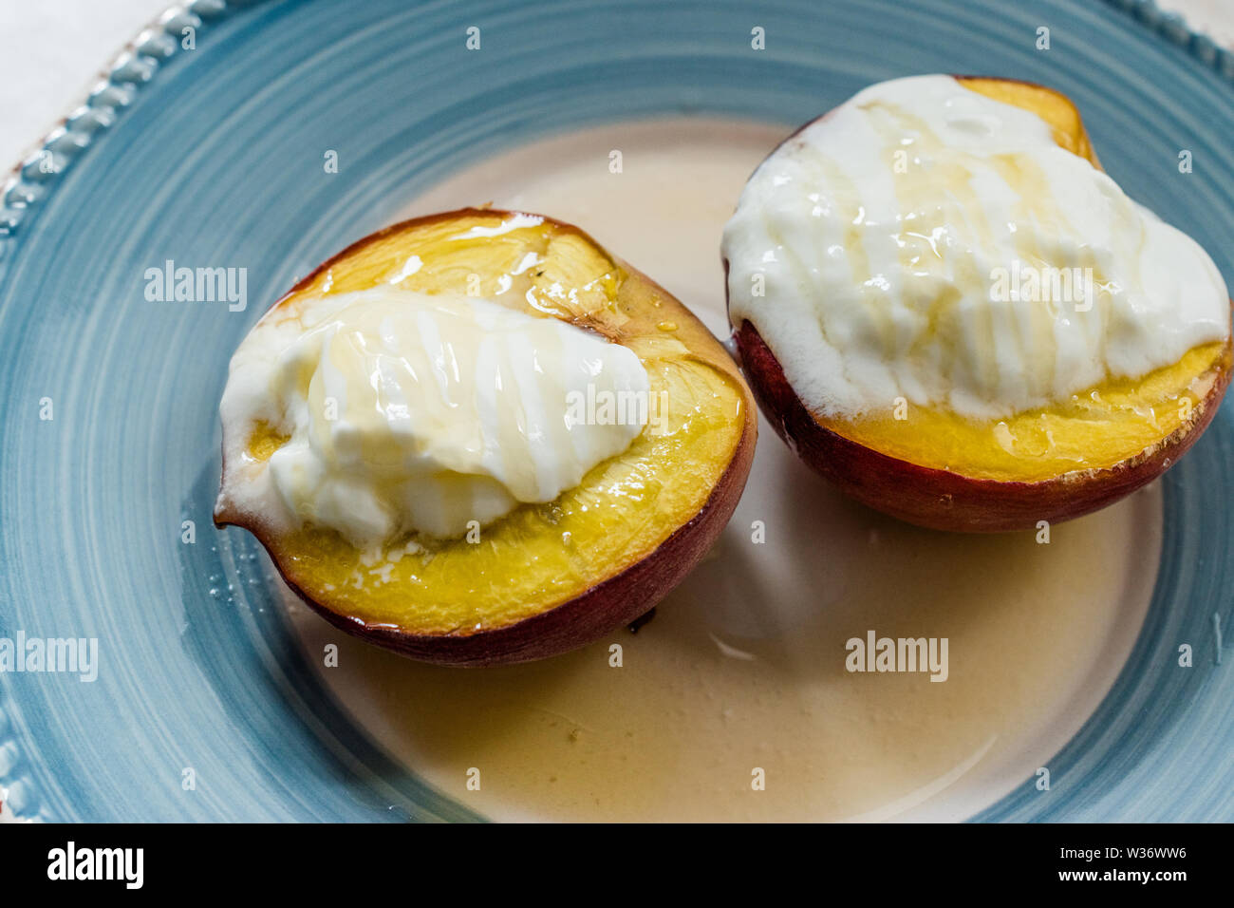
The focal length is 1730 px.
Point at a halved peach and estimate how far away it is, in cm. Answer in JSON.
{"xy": [563, 535], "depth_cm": 22.9}
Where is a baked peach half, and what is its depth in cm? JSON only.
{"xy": [481, 439], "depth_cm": 22.4}
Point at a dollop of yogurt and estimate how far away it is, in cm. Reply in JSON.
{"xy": [957, 261], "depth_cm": 23.7}
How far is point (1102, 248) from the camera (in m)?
0.24
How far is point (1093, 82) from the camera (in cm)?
28.8
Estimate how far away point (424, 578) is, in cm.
22.9
